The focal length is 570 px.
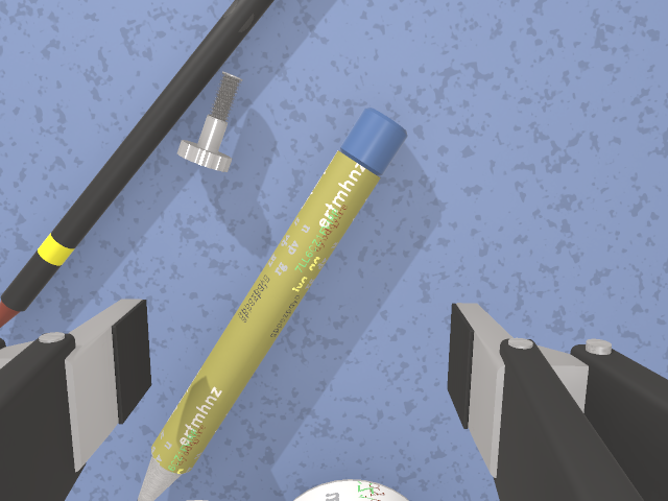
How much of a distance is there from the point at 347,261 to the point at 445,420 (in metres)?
0.060

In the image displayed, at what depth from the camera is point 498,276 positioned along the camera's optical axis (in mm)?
170

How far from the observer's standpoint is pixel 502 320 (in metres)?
0.172

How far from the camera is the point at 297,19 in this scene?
0.157 metres

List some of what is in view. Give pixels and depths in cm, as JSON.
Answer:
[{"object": "pen", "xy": [132, 153], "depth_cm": 15.6}, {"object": "marker", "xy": [273, 297], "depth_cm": 15.7}, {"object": "bolt", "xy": [213, 129], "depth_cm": 15.2}]

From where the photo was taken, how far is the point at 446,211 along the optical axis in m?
0.166

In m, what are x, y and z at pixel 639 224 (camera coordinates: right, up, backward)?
(0.090, 0.008, -0.167)

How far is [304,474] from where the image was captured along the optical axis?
18.2 cm

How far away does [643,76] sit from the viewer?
0.159 metres

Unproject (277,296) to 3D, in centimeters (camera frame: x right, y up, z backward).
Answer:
(-1.6, -1.3, -15.7)

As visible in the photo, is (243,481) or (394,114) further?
(243,481)

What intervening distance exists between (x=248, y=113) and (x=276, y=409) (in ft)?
0.298

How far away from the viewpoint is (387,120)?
0.485 feet

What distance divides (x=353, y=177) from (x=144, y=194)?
0.205ft

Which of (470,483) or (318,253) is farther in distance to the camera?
(470,483)

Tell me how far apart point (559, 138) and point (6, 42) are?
15.8cm

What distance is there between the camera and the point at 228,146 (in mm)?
163
